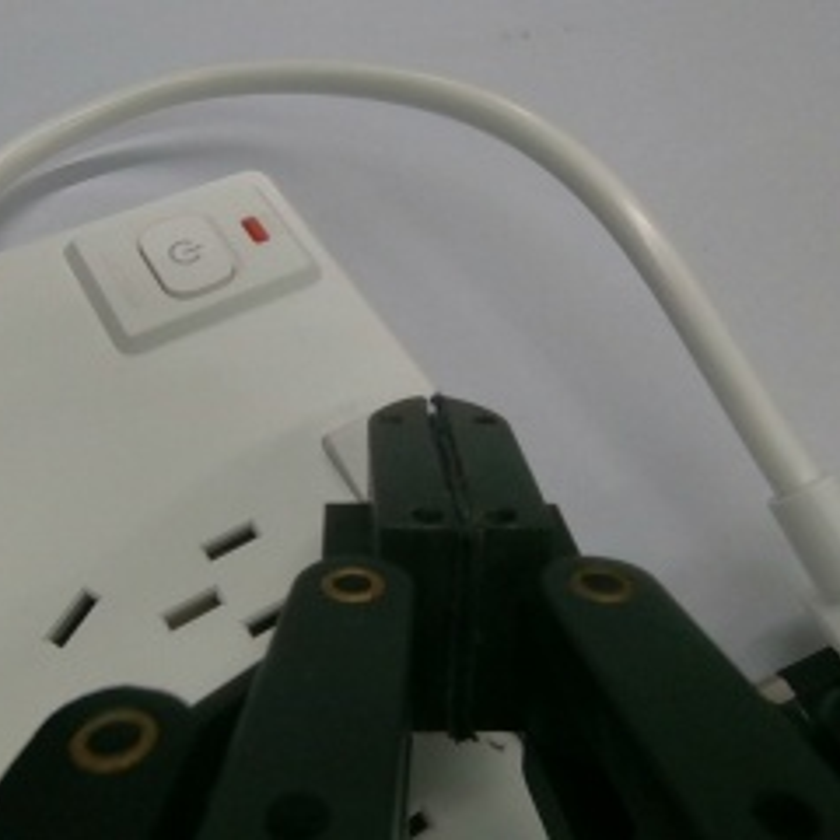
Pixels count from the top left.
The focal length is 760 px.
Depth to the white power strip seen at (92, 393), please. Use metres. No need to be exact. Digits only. 0.12
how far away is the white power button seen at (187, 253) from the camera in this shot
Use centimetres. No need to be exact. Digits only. 13
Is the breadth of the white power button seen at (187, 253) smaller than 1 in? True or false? True.
